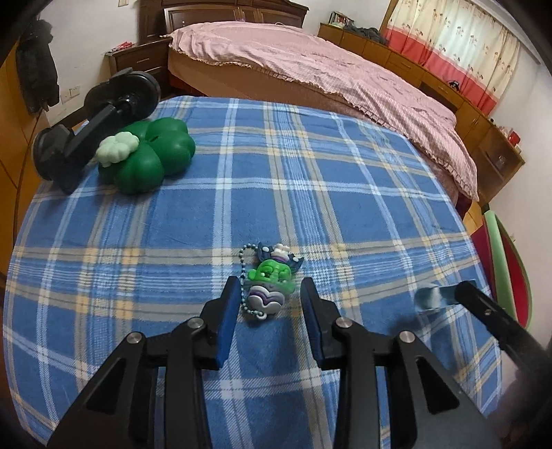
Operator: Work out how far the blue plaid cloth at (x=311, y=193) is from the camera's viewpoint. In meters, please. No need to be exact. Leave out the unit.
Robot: 0.18
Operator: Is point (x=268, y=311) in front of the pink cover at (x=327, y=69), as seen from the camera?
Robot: yes
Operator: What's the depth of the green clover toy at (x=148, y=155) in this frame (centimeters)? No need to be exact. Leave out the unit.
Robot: 14
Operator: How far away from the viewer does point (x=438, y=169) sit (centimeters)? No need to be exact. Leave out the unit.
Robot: 53
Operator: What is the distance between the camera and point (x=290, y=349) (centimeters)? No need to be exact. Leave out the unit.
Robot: 11
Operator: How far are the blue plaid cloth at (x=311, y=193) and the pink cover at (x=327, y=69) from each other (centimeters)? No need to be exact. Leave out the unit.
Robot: 85
